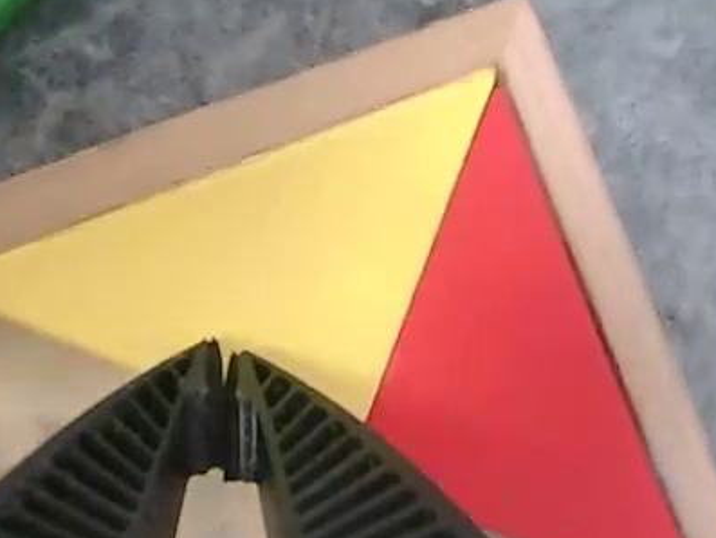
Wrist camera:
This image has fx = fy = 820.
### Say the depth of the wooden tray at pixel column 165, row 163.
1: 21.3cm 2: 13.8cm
2: 13.8cm

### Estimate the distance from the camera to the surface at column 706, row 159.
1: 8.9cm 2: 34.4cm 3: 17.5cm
3: 17.5cm

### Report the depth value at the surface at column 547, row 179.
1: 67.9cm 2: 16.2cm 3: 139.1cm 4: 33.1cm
2: 16.2cm

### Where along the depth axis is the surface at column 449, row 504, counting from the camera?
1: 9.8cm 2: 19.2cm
1: 9.8cm

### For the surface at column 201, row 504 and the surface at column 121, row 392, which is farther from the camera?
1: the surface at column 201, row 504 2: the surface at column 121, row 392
1: the surface at column 201, row 504

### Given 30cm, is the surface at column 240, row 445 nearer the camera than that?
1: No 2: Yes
2: Yes

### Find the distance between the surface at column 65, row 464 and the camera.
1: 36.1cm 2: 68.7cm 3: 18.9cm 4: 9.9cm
4: 9.9cm

